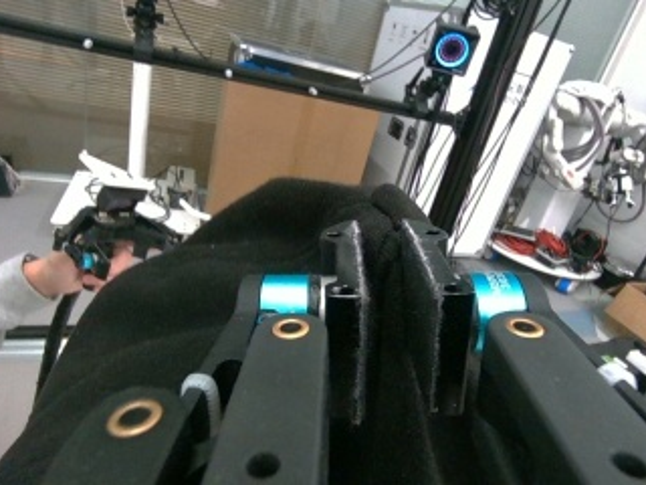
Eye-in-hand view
What distance is pixel x=644, y=346 from the camera at?
About 1.64 metres.
What distance is pixel x=273, y=77 from the camera at?
About 1.23 metres.
What distance is pixel x=311, y=164 from the camera at?
About 2.09 metres.
What distance is pixel x=360, y=114 from the camera at?
About 2.04 metres.
What distance is pixel x=453, y=340 from the camera at?
About 0.08 metres.
What distance is pixel x=441, y=31 from the camera at?
About 1.22 metres.
Depth estimate for pixel x=118, y=93, please.
About 2.40 metres.
